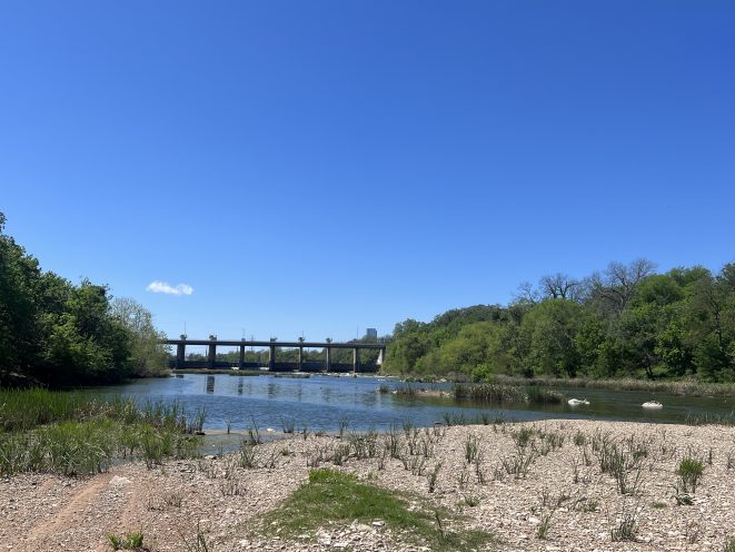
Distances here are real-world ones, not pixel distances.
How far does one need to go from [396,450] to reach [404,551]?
36.9 ft

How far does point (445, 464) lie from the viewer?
19101 millimetres

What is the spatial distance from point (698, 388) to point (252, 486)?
66218 mm

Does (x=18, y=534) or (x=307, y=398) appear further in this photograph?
(x=307, y=398)

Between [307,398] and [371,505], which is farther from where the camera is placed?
[307,398]

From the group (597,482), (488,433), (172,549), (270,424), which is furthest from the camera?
(270,424)

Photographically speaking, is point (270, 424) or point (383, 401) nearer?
point (270, 424)

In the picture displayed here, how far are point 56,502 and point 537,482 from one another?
12179mm

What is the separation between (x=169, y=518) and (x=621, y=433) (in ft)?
75.9

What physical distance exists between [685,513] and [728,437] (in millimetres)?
18331

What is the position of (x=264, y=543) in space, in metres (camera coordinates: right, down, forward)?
(-1.81, 4.69, 10.29)

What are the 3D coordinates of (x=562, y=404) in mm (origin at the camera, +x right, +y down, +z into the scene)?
(17352, 11469, 52142)

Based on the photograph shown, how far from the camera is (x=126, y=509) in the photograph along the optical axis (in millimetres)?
13109

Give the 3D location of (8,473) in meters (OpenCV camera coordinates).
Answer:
(-9.90, 5.45, 16.29)

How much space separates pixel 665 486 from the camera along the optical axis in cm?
1529

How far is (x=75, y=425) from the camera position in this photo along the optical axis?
2383cm

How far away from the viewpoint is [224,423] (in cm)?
3413

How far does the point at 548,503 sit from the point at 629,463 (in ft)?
21.4

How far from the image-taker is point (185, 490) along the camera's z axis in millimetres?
15090

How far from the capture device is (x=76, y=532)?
1161 cm

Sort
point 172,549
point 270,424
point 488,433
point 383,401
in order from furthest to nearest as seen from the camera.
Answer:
point 383,401, point 270,424, point 488,433, point 172,549

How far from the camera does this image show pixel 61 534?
11.5 meters

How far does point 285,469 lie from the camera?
18157mm
